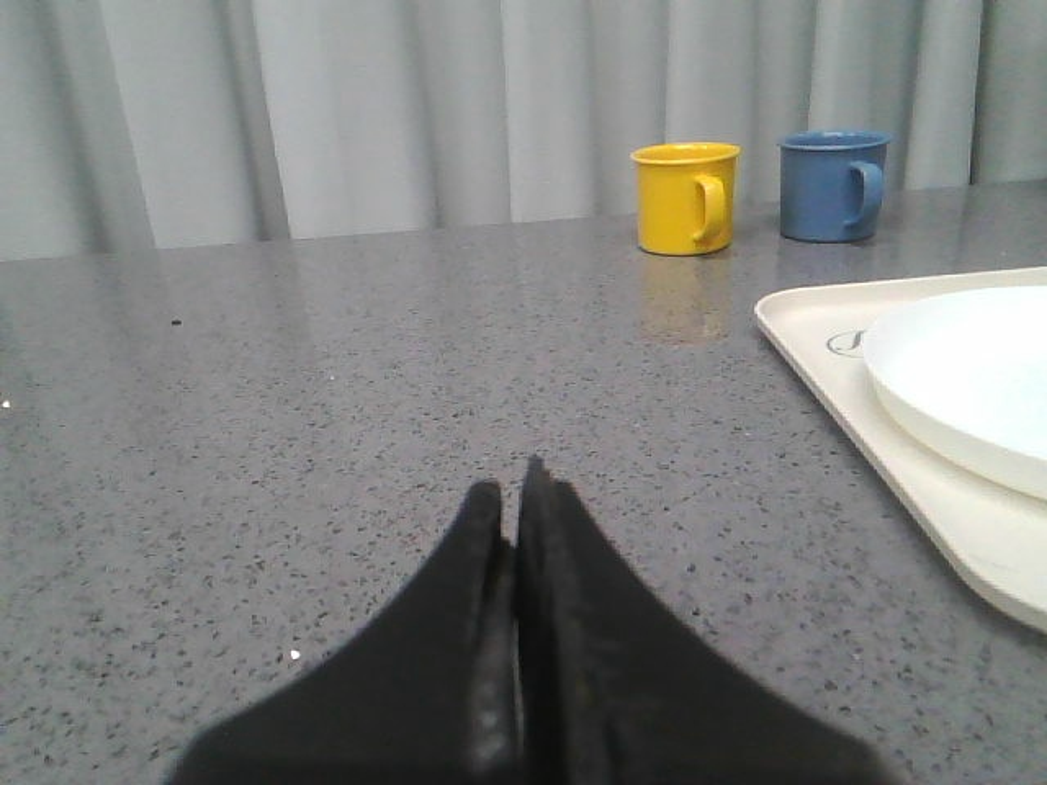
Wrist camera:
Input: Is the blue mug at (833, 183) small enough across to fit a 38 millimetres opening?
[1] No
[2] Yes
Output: [1]
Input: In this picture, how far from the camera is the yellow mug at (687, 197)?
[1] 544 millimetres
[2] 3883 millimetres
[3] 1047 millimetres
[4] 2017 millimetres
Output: [1]
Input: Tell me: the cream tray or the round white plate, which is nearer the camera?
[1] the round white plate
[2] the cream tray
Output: [1]
